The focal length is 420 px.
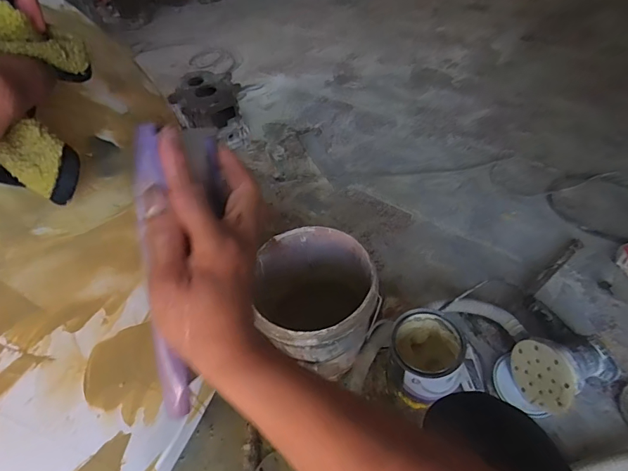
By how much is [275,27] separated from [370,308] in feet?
6.29

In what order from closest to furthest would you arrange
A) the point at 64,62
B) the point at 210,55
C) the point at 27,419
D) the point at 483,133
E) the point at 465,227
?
the point at 64,62 < the point at 27,419 < the point at 465,227 < the point at 483,133 < the point at 210,55

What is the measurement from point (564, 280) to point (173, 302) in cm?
105.5

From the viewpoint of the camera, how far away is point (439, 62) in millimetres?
1839

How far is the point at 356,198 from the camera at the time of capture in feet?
4.36

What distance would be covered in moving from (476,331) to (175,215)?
86.4 centimetres

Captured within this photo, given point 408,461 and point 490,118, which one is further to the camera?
point 490,118

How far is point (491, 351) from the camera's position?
0.94 meters

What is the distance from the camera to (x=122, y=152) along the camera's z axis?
317 millimetres

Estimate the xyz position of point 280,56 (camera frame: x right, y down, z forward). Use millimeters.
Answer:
(-160, -862, 2023)

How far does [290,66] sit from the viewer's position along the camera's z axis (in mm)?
1973

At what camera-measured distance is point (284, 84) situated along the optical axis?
6.098 ft

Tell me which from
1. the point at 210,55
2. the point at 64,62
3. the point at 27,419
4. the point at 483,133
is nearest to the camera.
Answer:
the point at 64,62

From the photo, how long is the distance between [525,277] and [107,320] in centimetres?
100.6

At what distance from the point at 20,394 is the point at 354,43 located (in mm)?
2229

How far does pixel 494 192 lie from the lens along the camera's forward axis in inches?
49.49

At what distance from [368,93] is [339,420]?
1595 millimetres

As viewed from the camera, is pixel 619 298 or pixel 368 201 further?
pixel 368 201

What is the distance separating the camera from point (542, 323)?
93.7cm

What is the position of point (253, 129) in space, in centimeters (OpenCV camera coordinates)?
(-23.7, -41.9, 166.4)

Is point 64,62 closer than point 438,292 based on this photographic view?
Yes

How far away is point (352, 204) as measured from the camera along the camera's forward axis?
1317 millimetres

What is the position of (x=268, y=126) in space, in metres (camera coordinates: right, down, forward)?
(-0.180, -0.435, 1.673)
